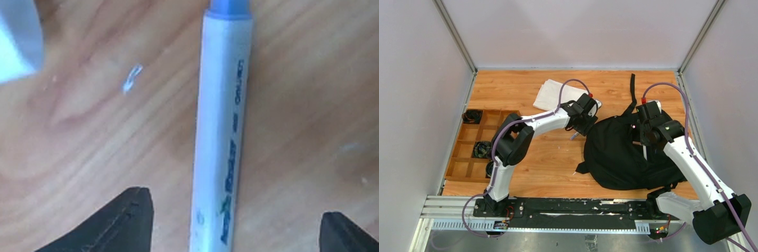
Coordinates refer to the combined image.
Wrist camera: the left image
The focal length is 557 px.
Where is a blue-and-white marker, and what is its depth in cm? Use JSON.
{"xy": [219, 168], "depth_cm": 15.7}
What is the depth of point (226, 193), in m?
0.16
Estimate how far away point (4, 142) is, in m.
0.17
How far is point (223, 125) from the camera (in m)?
0.15
